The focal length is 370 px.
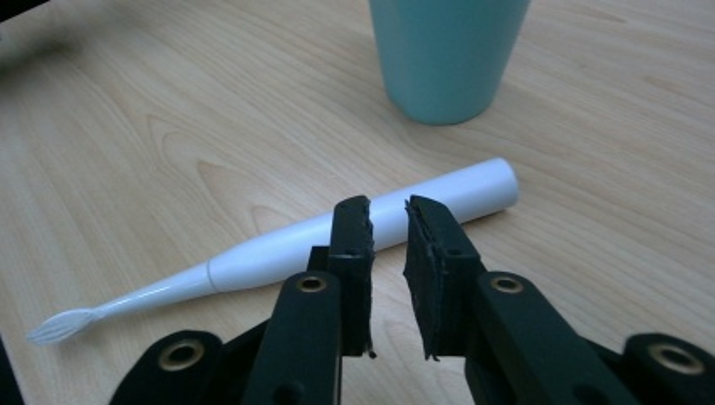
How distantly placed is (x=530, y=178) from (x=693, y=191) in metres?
0.076

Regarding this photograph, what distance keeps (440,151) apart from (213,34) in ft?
0.773

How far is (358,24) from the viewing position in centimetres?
30.0

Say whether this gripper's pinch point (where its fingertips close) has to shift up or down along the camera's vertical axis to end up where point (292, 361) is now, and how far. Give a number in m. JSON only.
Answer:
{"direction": "down", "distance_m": 0.016}

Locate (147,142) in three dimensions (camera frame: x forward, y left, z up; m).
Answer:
(0.249, 0.143, 0.041)

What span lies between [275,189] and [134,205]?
0.285 ft

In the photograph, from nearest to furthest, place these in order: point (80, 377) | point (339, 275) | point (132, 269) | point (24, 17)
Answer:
point (339, 275) < point (80, 377) < point (132, 269) < point (24, 17)

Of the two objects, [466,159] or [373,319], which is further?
[466,159]

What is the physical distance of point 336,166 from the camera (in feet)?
0.711

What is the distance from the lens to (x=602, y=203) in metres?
0.183

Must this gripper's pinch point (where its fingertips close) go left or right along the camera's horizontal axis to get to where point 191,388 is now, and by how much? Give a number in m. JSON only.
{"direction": "left", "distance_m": 0.032}

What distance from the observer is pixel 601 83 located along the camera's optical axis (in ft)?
0.755

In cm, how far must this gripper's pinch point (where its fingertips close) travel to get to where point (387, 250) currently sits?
7.2

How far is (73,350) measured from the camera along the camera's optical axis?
17.1 centimetres

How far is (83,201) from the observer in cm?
22.4

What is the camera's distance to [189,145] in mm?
242

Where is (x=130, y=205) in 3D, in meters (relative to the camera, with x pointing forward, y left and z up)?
(0.218, 0.136, -0.002)

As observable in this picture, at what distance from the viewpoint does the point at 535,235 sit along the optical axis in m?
0.177

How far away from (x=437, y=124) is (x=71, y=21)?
39.0 centimetres

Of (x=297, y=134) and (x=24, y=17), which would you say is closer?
(x=297, y=134)

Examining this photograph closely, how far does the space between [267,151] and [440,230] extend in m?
0.168

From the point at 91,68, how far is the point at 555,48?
0.371m

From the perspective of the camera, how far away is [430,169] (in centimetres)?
20.8

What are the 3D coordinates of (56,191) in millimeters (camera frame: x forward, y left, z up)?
(232, 192, 7)

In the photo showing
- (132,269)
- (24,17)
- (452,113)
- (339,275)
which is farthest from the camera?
(24,17)

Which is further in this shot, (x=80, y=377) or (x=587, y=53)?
(x=587, y=53)

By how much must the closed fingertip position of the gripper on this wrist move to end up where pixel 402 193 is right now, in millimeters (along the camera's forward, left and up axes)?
(61, -13, 11)
